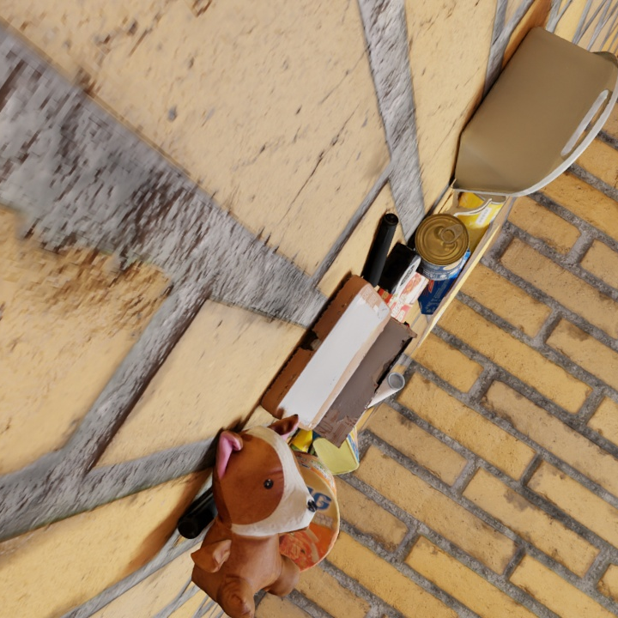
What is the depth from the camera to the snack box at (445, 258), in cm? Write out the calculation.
Edge pixels: (427, 217), (432, 314)
True size parallel to the image plane ≈ 15.9 cm
Apparent size = √((432 - 427)² + (314 - 217)²) = 97 px
Focal length ≈ 790 px
Depth = focal length · true size / apparent size = 790 · 15.9 / 97 = 129.5 cm
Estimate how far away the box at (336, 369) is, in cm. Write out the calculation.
Edge pixels: (371, 284), (277, 418)
True size parallel to the image plane ≈ 19.8 cm
Apparent size = √((371 - 277)² + (418 - 284)²) = 164 px
Depth = focal length · true size / apparent size = 790 · 19.8 / 164 = 95.4 cm
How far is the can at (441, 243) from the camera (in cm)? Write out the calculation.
Edge pixels: (440, 213), (440, 281)
True size parallel to the image plane ≈ 9.8 cm
Apparent size = 281 - 213 = 68 px
Depth = focal length · true size / apparent size = 790 · 9.8 / 68 = 113.9 cm
